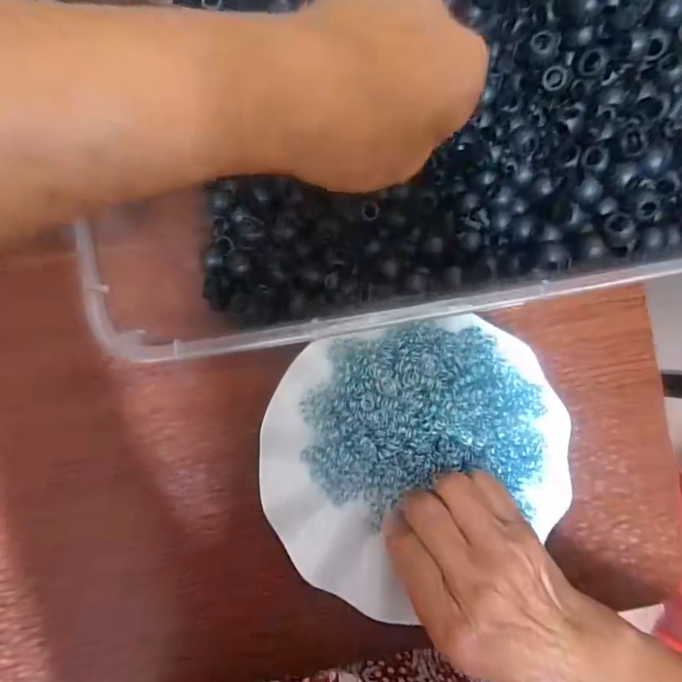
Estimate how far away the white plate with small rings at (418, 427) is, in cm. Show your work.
Edge pixels: (259, 475), (570, 475)
True span: about 18.8 cm
Span in pixels = 570 - 259 = 311 px
Focal length: about 440 px
Depth = focal length * true span / span in pixels = 440 * 18.8 / 311 = 26.6 cm
